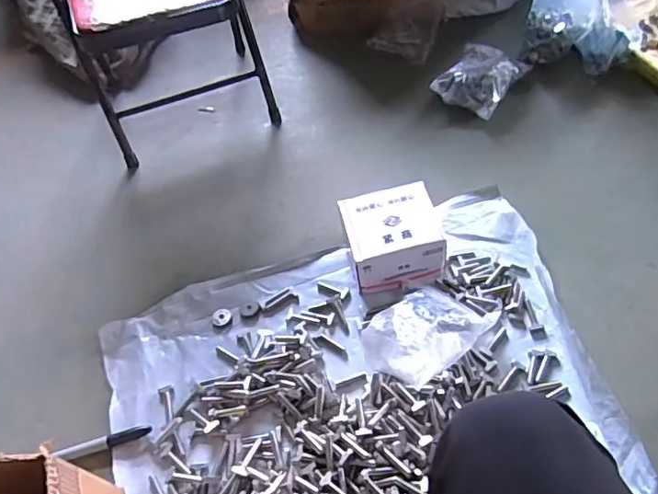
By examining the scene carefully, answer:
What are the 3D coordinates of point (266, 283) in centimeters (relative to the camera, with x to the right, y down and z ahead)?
(-10.1, 6.2, 88.1)

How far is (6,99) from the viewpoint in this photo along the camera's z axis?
1.359 metres

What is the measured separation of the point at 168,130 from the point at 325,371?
2.181 ft

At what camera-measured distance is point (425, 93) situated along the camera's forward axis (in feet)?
3.739

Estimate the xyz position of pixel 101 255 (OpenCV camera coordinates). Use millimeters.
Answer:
(-399, 16, 971)

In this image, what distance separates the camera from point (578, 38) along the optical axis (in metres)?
1.107

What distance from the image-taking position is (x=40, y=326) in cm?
89.3

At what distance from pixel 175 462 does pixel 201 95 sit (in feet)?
2.626

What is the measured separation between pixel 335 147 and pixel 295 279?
1.096 feet

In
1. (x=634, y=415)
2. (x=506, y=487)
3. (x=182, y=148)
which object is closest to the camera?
(x=506, y=487)

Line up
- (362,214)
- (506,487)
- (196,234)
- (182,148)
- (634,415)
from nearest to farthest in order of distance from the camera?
(506,487) → (634,415) → (362,214) → (196,234) → (182,148)

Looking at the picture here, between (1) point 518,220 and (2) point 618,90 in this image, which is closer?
(1) point 518,220

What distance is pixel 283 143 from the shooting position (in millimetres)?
1097

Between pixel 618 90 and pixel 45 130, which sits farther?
pixel 45 130

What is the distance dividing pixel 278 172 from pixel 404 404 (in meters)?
0.538

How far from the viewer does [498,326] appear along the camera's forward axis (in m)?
0.767

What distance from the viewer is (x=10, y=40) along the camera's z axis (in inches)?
58.18

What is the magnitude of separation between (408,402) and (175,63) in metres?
1.075

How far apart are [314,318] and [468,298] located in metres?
0.241

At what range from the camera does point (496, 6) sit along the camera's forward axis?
1.297 m

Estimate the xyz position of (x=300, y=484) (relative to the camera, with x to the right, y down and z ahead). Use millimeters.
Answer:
(-34, 300, 662)

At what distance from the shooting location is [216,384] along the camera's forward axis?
766mm

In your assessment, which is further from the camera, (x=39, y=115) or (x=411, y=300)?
(x=39, y=115)
